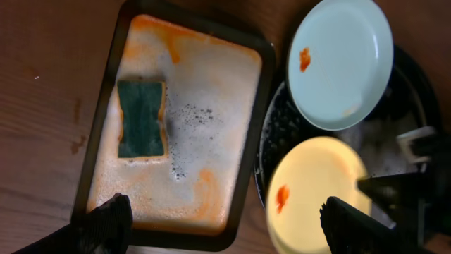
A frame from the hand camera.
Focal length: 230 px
Give the vector from the gripper fingertips to the sponge in centimeters, in the camera frame with x right, y down, z forward.
=> (-9.6, -1.9, 16.8)
